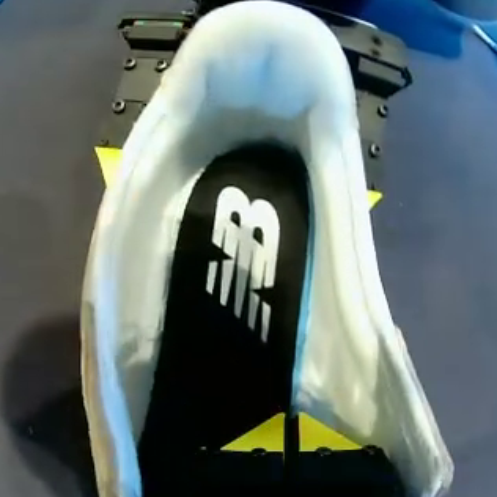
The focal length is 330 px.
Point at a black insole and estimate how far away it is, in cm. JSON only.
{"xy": [227, 351], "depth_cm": 10.8}
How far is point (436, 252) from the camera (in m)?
0.21
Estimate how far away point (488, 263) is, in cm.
22.5
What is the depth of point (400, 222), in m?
0.20
